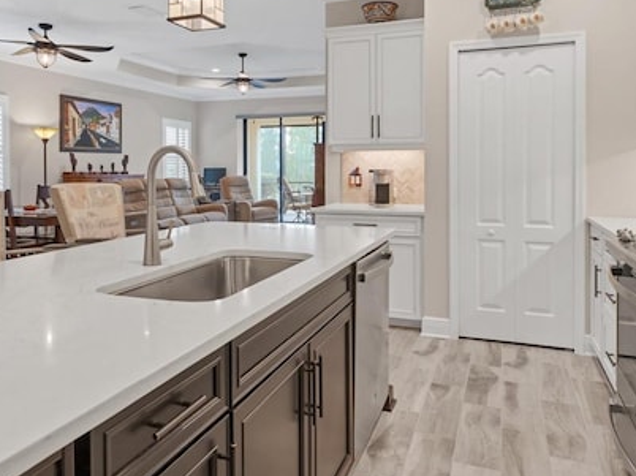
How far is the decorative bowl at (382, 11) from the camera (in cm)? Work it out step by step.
Edges: (361, 11), (398, 8)
Actual span ≈ 30.8 cm
Span in pixels = sqrt((398 - 361)^2 + (11 - 8)^2) = 37 px
Focal length ≈ 560 px
Depth = focal length * actual span / span in pixels = 560 * 30.8 / 37 = 466.2 cm
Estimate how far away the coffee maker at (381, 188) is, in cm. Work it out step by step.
Edges: (381, 168), (381, 205)
Actual span ≈ 31.0 cm
Span in pixels = 205 - 168 = 37 px
Depth = focal length * actual span / span in pixels = 560 * 31.0 / 37 = 469.2 cm
